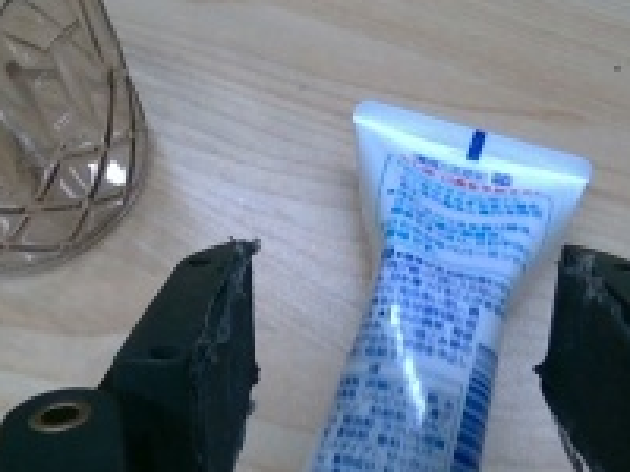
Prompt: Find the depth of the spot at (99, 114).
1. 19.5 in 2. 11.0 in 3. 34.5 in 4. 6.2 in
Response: 4

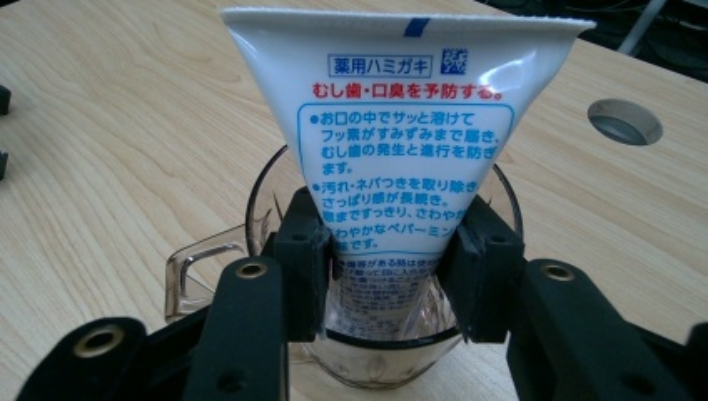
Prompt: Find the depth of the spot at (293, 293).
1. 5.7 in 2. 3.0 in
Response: 2

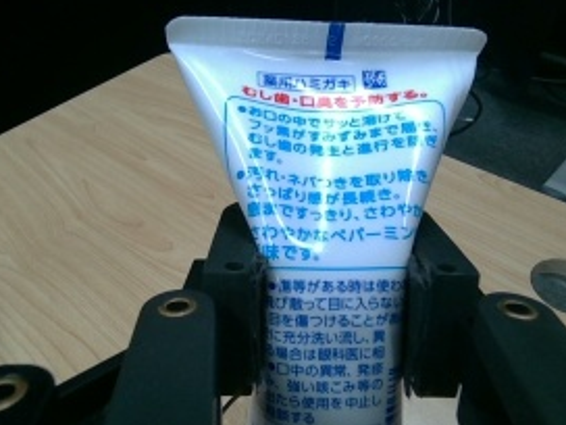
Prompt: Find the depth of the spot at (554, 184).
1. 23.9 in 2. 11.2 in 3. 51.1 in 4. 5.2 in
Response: 3

